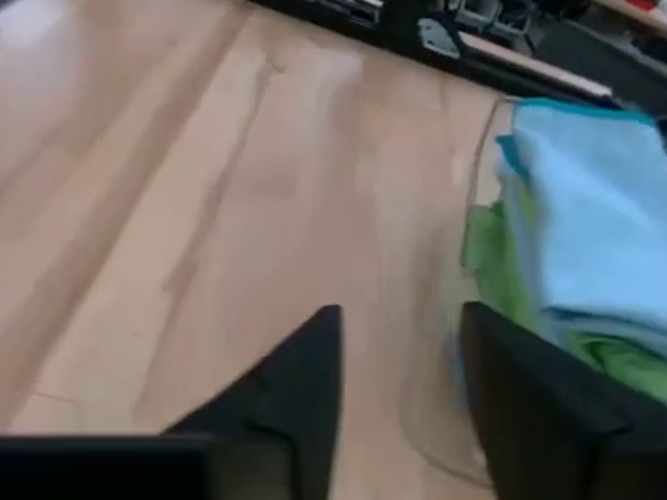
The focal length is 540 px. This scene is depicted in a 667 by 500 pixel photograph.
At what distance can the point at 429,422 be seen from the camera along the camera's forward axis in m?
0.29

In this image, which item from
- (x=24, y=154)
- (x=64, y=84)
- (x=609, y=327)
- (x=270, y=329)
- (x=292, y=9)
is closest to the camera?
(x=609, y=327)

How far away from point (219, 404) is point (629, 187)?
1.002 feet

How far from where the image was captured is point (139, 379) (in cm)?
26.0

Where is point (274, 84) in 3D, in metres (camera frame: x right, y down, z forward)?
(-0.056, -0.157, 0.508)

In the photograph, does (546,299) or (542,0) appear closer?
(546,299)

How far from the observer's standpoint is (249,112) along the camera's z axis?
45.8cm

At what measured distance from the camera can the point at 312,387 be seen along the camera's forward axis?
7.1cm

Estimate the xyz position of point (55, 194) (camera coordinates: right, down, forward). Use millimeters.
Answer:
(-167, -34, 326)

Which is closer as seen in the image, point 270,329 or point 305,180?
point 270,329

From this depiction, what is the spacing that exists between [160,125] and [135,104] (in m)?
0.03

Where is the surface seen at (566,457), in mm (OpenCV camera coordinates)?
(28, 25, 65)

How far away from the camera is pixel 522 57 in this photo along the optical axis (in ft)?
2.63

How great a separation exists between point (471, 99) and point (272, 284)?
1.377ft

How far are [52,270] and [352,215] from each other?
0.663 ft

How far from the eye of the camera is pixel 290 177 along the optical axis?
41.2 cm

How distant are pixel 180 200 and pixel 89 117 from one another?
4.05 inches

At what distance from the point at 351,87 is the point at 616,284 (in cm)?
37.6

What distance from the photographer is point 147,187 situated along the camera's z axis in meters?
0.35

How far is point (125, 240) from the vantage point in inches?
12.49

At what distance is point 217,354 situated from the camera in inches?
11.14

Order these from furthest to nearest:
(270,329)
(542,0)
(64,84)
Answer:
(542,0)
(64,84)
(270,329)

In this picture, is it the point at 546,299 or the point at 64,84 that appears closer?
the point at 546,299
